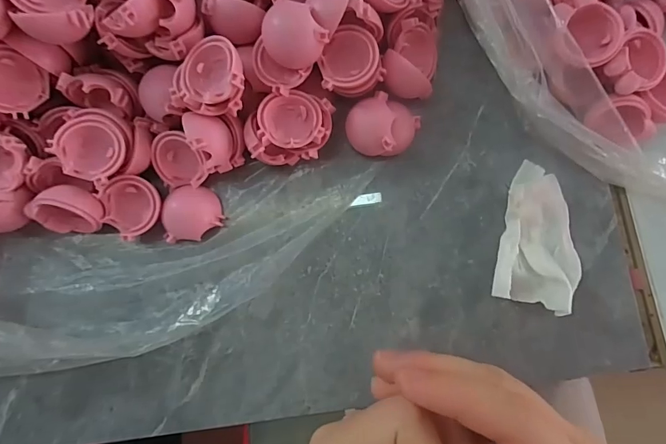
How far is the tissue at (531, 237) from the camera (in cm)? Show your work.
Edges: (540, 166), (515, 301)
True size ≈ 6.9 cm
Apparent size = sqrt((540 - 515)^2 + (301 - 166)^2) = 137 px
Focal length ≈ 410 px
Distance = focal length * true size / apparent size = 410 * 6.9 / 137 = 20.6 cm
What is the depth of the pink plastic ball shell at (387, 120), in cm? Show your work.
Edges: (351, 107), (409, 147)
True size ≈ 3.6 cm
Apparent size = sqrt((409 - 351)^2 + (147 - 107)^2) = 70 px
Distance = focal length * true size / apparent size = 410 * 3.6 / 70 = 21.1 cm
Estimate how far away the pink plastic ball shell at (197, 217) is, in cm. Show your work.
Edges: (161, 217), (225, 217)
True size ≈ 3.3 cm
Apparent size = 225 - 161 = 64 px
Distance = focal length * true size / apparent size = 410 * 3.3 / 64 = 21.1 cm
